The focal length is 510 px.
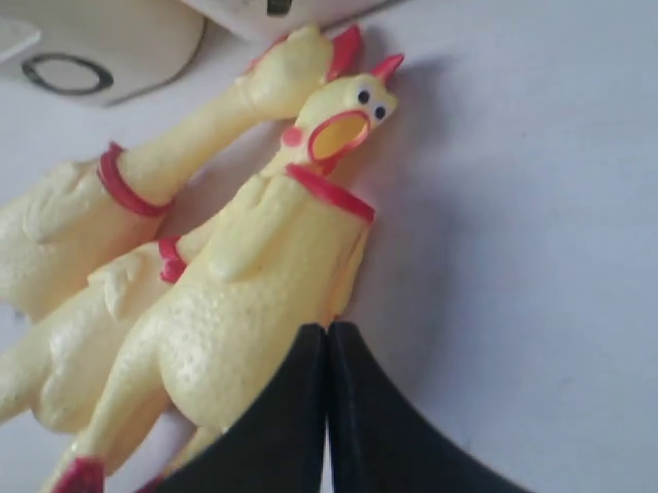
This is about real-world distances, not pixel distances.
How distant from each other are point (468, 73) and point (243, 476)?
23.9cm

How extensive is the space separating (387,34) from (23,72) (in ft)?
0.81

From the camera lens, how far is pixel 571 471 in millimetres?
202

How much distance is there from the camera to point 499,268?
0.23m

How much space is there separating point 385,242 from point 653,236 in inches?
4.58

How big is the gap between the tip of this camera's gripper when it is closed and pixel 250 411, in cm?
4.2

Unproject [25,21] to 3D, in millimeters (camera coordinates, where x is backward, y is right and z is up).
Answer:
(-286, -169, 114)

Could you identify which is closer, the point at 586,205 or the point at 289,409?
the point at 289,409

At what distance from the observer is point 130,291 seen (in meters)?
0.26

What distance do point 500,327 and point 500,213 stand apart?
52mm

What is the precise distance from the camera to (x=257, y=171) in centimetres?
31.9

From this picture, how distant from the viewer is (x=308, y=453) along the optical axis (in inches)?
2.73

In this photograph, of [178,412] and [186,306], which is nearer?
[186,306]

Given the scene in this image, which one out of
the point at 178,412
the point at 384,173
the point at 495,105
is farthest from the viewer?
the point at 178,412

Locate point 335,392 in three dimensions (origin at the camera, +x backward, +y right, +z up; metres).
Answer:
(-0.092, 0.002, -0.031)

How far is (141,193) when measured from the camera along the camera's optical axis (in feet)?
0.97

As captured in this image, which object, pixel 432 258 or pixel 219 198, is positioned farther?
pixel 219 198

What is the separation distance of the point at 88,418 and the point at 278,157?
0.551 feet

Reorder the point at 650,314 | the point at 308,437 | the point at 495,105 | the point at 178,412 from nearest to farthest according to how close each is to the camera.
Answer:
the point at 308,437 < the point at 650,314 < the point at 495,105 < the point at 178,412

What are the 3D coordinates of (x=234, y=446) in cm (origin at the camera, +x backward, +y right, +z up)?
(-7.0, -1.3, -3.0)

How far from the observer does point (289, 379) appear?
0.09m

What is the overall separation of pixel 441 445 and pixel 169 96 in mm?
362

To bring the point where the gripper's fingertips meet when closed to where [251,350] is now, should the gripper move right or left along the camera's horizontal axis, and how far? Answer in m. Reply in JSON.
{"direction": "left", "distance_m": 0.029}

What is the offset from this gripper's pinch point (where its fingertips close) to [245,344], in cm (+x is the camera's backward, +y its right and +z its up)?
(-8.0, -3.2, -1.5)

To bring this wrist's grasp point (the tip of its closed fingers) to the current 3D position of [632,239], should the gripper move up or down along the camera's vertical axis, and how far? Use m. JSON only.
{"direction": "up", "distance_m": 0.026}

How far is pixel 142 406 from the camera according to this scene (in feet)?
0.82

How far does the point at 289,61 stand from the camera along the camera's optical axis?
275 mm
